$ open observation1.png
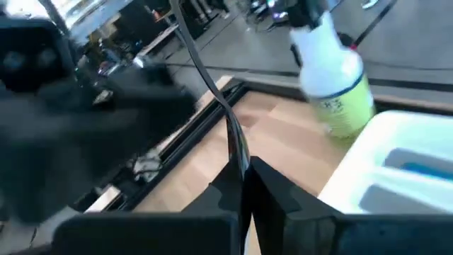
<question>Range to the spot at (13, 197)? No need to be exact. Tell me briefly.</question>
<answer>The spot at (13, 197) sits about 98 mm away.</answer>
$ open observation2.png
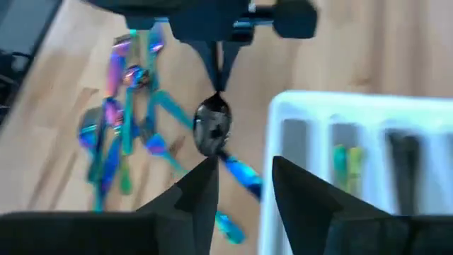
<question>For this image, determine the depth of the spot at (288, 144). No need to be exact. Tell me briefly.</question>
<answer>Maybe 286 mm.</answer>
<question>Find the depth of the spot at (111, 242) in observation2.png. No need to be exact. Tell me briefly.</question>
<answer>That's 35 mm.</answer>
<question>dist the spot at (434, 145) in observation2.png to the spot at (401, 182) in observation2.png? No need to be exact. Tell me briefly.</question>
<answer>58 mm</answer>
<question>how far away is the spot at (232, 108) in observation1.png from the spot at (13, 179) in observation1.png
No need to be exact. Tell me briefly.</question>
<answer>498 mm or so.</answer>
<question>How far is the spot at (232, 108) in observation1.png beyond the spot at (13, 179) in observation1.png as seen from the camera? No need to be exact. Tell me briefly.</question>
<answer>The gap is 480 mm.</answer>
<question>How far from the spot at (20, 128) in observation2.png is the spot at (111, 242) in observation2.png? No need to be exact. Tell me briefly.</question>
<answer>Just about 430 mm.</answer>
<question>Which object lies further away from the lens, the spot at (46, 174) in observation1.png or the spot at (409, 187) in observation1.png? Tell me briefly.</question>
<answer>That would be the spot at (409, 187) in observation1.png.</answer>
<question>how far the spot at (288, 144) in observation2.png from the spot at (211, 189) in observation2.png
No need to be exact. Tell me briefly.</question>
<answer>approx 224 mm</answer>
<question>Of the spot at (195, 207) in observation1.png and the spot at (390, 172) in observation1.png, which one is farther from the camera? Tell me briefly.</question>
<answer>The spot at (390, 172) in observation1.png, I'd say.</answer>
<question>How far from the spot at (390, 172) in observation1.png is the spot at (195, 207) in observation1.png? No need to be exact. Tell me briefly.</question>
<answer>It's about 276 mm.</answer>
